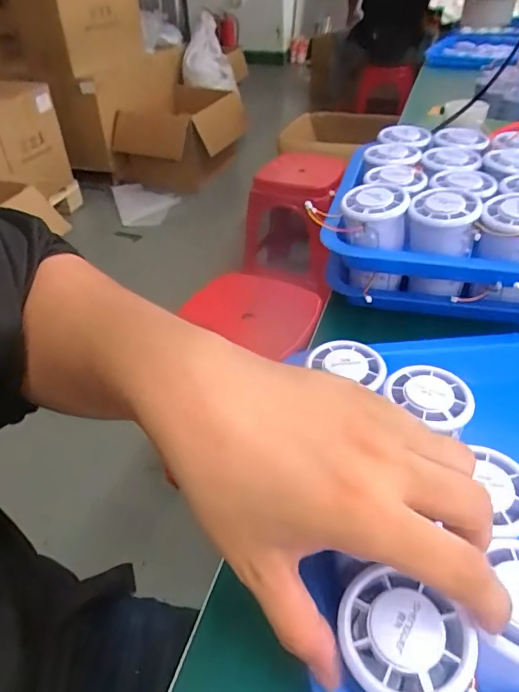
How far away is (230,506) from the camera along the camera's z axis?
19.6 centimetres

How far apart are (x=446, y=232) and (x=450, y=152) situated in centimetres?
15.0

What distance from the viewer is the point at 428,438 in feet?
0.703

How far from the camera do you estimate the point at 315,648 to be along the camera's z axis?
20.7 cm

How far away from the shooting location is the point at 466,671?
20.0 cm

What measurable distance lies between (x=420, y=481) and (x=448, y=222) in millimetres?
254

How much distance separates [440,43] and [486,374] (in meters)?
1.426

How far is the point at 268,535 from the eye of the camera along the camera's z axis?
19.3 centimetres

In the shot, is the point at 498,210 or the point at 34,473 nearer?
the point at 498,210

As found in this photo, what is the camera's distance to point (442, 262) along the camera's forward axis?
0.388m

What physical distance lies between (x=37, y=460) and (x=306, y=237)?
1.318 metres

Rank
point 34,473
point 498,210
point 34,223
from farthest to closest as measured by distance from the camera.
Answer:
point 34,473, point 498,210, point 34,223

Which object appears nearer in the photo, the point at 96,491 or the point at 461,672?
the point at 461,672

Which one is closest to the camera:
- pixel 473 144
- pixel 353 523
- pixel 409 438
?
pixel 353 523

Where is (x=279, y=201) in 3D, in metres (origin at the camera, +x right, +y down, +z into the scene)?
(0.067, -0.481, 1.624)

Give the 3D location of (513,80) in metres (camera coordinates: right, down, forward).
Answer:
(0.482, -0.504, 0.925)

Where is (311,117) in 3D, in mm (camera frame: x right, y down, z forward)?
(253, -1115, 2373)

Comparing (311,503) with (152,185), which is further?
(152,185)

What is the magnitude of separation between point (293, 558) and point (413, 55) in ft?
9.360

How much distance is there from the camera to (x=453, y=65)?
1331 mm

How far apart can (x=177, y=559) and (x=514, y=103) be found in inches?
43.01

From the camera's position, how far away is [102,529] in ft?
3.249

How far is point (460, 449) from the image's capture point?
0.707 ft
